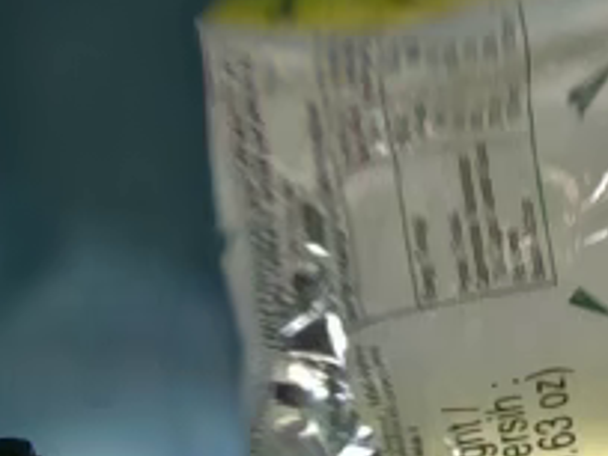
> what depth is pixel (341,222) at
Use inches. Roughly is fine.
Approx. 4 inches.
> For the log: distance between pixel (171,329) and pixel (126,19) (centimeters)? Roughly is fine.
Approx. 4 centimeters.
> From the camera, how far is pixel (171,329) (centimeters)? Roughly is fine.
Approx. 13 centimeters.
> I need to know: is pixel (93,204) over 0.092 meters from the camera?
Yes.
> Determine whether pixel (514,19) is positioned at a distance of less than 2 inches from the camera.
No.
